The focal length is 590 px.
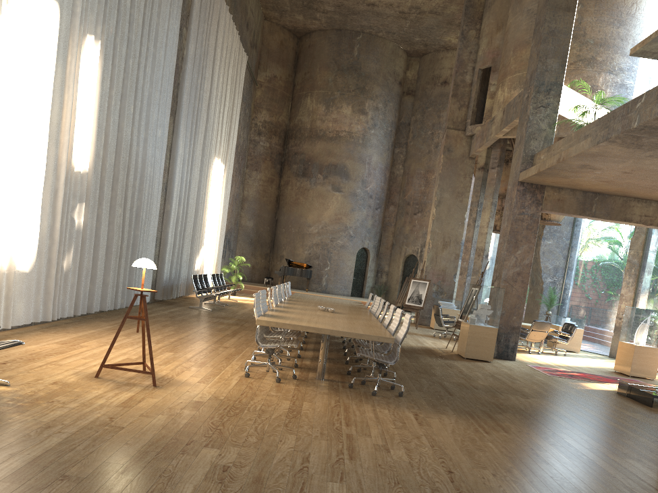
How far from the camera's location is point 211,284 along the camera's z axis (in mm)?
21004

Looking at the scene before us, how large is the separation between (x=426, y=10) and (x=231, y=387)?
20826 mm

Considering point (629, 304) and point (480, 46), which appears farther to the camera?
point (480, 46)

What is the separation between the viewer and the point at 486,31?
19.8 metres

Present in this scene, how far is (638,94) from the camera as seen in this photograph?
16169 millimetres

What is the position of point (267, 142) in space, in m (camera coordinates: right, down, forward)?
(-2.73, -4.55, 27.29)

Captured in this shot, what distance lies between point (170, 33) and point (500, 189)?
12790mm

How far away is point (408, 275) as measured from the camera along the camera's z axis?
27.2 metres

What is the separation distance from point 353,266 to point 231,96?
9460mm

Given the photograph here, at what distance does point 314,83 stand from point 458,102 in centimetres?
880

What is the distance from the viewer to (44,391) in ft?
17.1

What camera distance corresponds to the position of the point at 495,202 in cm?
1917

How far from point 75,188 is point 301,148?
18.2m

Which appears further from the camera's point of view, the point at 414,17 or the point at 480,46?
the point at 414,17

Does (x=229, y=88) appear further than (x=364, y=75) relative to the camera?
No

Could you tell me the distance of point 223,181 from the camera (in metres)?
21.1

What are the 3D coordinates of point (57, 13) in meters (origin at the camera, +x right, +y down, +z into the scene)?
(-3.62, -3.07, 8.46)

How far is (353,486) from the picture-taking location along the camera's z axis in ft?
12.7

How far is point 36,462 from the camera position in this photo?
355 centimetres

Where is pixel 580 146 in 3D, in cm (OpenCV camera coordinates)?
(406, -159, 987)

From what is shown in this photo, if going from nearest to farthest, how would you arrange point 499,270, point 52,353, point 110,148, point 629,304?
point 52,353 < point 110,148 < point 499,270 < point 629,304

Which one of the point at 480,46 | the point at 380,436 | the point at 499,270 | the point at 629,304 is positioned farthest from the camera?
the point at 480,46

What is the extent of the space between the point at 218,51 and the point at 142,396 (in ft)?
47.6
